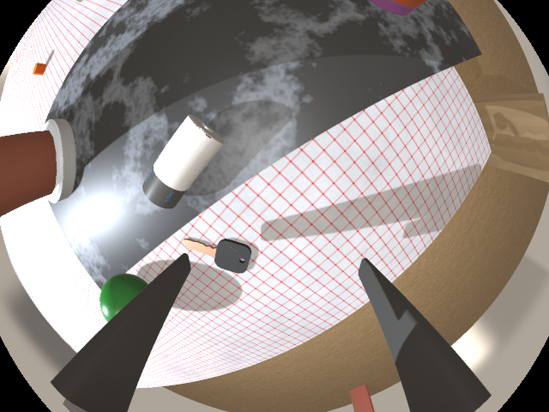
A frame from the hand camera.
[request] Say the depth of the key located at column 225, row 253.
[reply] 12.5 centimeters
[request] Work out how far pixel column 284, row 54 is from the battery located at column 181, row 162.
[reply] 8.8 centimeters
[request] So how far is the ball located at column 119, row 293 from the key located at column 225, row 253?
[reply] 9.4 centimeters
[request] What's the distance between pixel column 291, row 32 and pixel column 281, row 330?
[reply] 24.2 centimeters
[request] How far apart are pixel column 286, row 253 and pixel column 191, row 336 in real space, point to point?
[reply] 15.7 centimeters
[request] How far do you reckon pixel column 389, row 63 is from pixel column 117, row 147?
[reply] 20.7 centimeters
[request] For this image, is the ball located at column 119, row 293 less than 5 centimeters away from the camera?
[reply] No
